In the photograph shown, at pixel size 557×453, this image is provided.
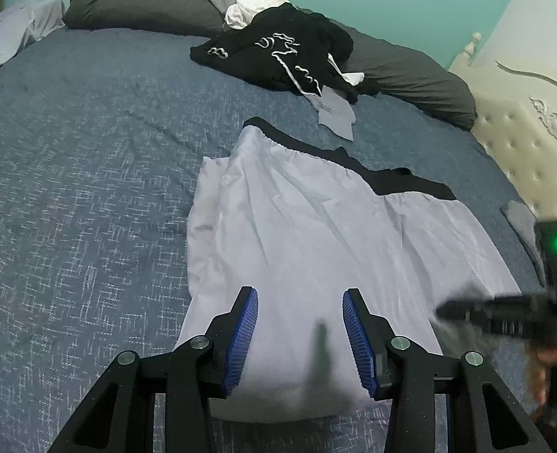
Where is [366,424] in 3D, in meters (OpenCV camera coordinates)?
(0.072, 0.171, 0.163)

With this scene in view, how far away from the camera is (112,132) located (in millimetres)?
273

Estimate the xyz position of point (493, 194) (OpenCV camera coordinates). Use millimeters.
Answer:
(730, -114, 646)

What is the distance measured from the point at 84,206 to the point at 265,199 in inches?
7.32

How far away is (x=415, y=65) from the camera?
0.809m

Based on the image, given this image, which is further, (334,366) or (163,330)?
(163,330)

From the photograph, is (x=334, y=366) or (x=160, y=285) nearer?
(x=334, y=366)

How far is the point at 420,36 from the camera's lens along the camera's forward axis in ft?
2.965

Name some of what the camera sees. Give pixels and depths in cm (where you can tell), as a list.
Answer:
- shorts [319, 240]: 21.2 cm
- blue bed cover [69, 150]
- cream padded headboard [548, 150]
- small grey cloth [336, 113]: 52.5 cm
- black waistband [401, 183]: 38.4 cm

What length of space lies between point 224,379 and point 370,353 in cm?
4.6

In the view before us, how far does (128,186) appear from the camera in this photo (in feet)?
0.779

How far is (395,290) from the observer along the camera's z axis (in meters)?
0.237

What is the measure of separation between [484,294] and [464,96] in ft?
3.626

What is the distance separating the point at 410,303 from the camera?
0.240 meters

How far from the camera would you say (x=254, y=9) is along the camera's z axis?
1.702 feet

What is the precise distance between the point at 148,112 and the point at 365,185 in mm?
329

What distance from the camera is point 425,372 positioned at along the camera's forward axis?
5.7cm

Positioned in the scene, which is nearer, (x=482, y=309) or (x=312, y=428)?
(x=312, y=428)
